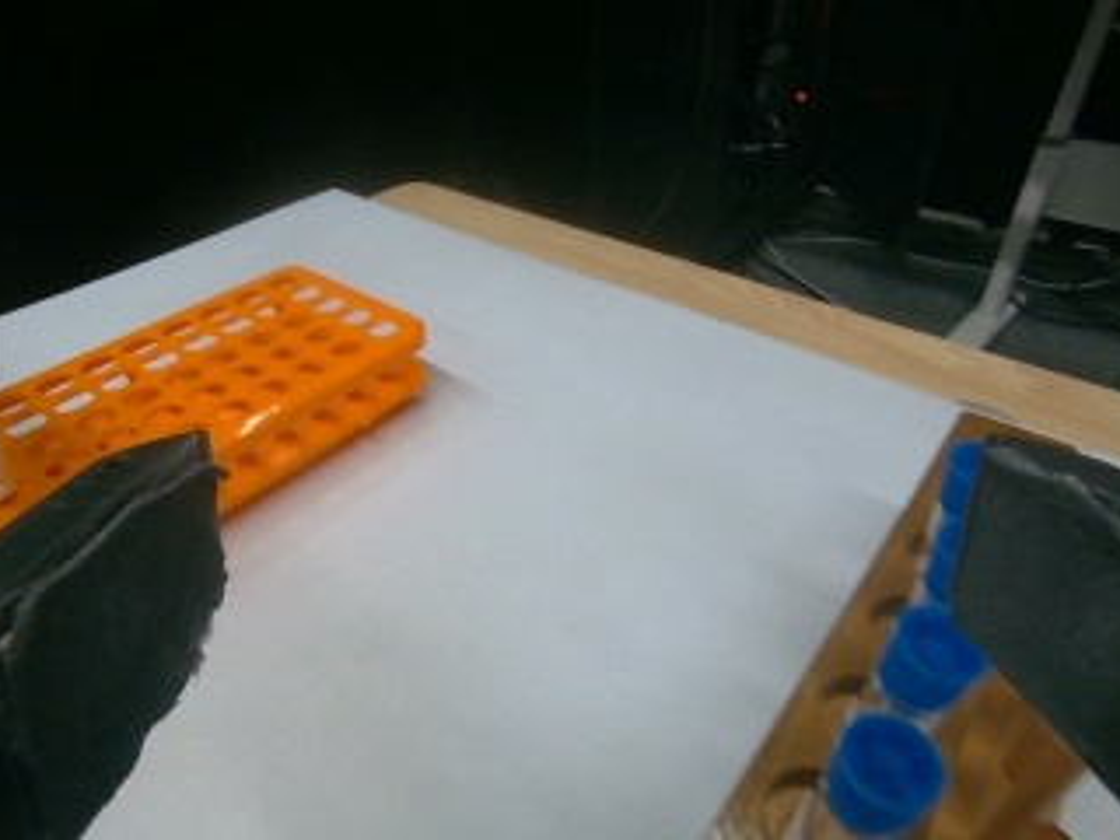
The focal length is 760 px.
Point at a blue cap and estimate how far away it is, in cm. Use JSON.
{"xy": [887, 771], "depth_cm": 12.4}
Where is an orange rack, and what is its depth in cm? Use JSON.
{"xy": [278, 365], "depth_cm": 37.5}
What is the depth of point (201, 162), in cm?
123.4
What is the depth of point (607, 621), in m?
0.302
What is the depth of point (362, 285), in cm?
54.7
